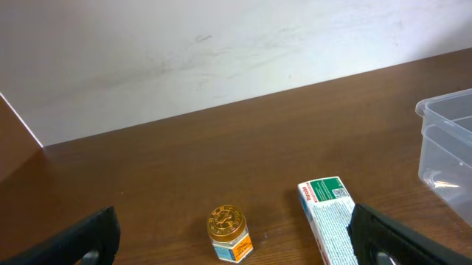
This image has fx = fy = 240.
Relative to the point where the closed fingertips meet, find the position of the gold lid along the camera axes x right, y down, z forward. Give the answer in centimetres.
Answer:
[-0.9, 5.5, 14.5]
